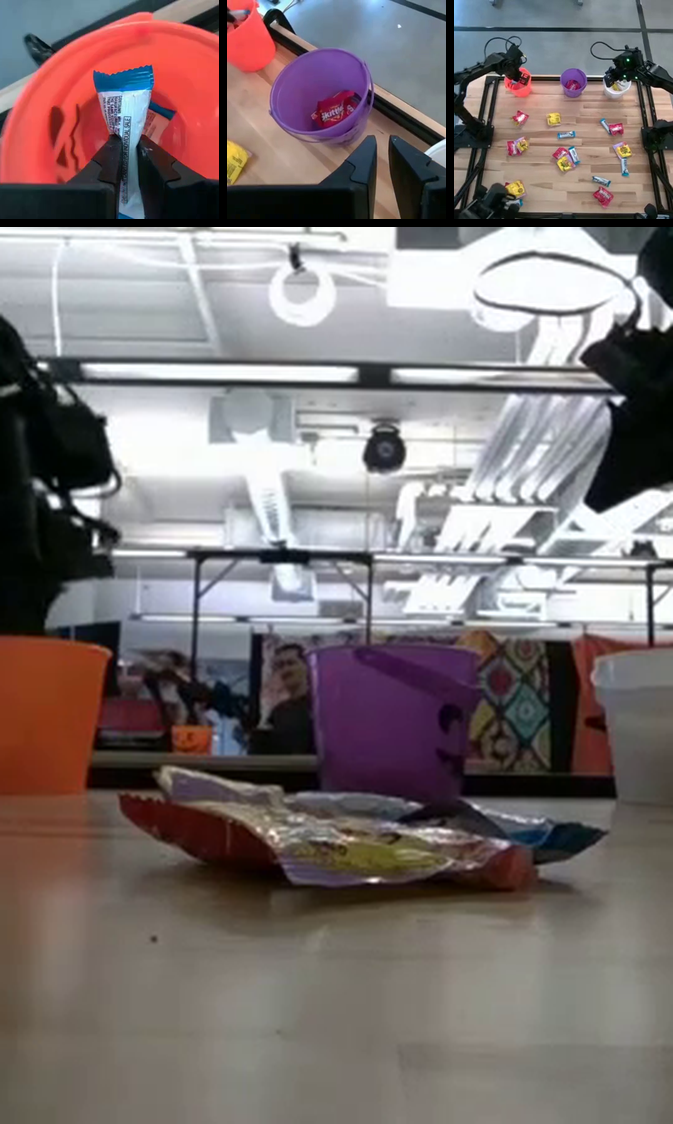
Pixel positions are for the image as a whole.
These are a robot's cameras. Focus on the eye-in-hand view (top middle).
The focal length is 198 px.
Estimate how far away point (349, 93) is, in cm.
37.2
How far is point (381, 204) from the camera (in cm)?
30.5
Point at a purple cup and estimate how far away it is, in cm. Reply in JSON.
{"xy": [319, 96], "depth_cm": 37.9}
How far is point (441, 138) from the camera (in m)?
0.320
